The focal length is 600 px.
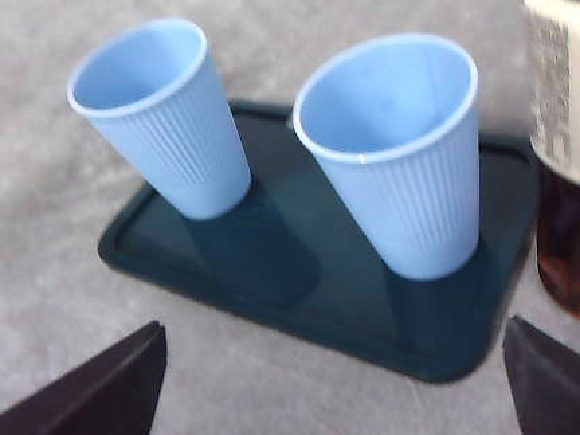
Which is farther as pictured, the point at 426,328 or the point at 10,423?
the point at 426,328

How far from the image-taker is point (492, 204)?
33.4 centimetres

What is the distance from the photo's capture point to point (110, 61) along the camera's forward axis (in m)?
0.370

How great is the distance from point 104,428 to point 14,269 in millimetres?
374

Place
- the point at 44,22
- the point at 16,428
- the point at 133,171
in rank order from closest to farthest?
1. the point at 16,428
2. the point at 133,171
3. the point at 44,22

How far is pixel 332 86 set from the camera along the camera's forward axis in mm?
294

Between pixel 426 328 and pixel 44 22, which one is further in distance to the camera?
pixel 44 22

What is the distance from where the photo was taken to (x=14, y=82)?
61.3 centimetres

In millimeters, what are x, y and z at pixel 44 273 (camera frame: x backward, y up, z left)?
(-423, -37, 164)

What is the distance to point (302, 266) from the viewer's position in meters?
0.350

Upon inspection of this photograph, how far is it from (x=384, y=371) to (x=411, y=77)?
0.146m

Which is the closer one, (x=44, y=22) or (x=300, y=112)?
(x=300, y=112)

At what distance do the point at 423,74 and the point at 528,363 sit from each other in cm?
20.6

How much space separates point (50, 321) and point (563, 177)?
315 millimetres

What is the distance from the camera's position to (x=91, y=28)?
0.635 metres

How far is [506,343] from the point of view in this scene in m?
0.119

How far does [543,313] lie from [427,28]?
0.842 ft

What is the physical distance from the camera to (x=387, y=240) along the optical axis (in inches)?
11.62

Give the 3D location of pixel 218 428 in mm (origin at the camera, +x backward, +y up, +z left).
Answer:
(-310, -105, 35)

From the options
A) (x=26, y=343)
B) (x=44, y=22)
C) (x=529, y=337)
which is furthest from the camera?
(x=44, y=22)

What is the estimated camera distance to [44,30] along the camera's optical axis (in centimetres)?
66.8

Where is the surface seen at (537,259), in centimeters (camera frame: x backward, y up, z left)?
(-29.4, -2.1, -12.3)

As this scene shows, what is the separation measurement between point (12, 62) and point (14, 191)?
0.213 metres
